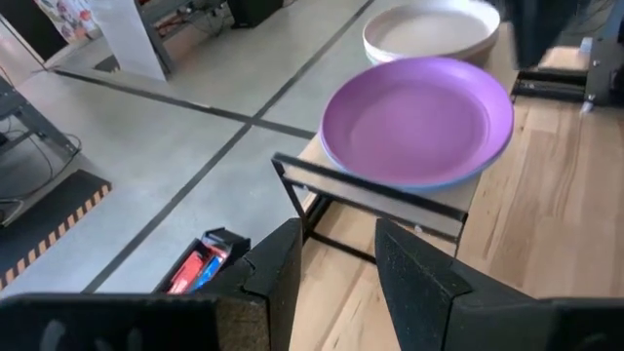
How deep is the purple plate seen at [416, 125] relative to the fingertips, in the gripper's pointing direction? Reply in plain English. 10.2 in forward.
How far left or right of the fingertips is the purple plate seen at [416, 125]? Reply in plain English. About 4.1 in right.
